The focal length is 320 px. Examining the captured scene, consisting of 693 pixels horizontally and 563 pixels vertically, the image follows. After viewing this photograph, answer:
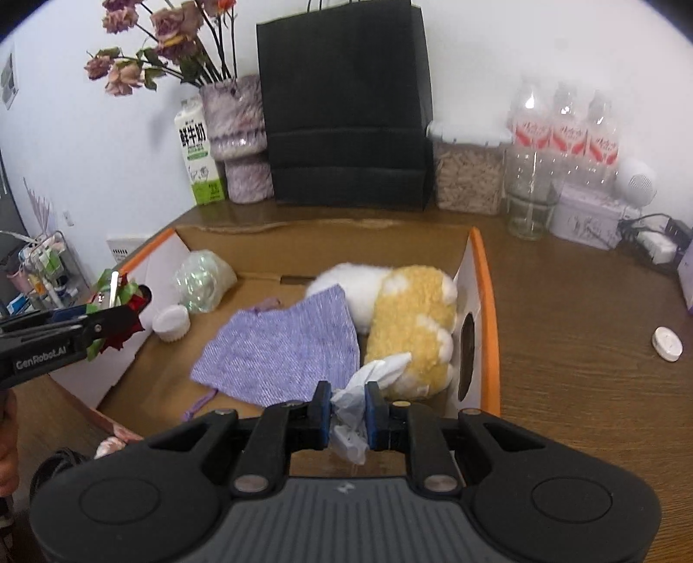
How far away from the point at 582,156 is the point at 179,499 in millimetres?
558

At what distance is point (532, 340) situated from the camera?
0.247 m

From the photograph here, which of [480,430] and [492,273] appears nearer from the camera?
[480,430]

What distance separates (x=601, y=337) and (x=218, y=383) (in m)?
0.343

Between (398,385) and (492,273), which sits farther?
(492,273)

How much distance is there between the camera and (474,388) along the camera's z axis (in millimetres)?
165

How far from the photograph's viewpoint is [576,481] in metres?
0.047

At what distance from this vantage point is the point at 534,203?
36.2cm

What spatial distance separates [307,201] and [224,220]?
15.1cm

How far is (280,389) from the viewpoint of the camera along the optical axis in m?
0.229

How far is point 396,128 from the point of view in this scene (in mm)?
387

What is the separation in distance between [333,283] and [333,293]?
1.19 inches

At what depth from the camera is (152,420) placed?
0.222 m

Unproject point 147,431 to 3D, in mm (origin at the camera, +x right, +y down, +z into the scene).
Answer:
(-163, 96, 214)

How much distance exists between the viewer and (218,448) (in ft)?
0.232

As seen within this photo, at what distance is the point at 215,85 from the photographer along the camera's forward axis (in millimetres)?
401

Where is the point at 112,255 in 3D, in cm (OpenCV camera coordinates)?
(-102.9, -25.2, 112.4)

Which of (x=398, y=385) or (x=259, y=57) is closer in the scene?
(x=398, y=385)

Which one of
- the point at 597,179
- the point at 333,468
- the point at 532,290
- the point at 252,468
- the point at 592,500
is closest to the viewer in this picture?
the point at 592,500

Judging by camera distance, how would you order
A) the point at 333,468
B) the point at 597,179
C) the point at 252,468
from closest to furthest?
the point at 252,468 → the point at 333,468 → the point at 597,179

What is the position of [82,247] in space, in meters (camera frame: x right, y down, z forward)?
(-1.343, -0.334, 1.204)

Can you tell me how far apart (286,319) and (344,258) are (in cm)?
8.3

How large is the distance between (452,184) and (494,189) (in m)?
0.062
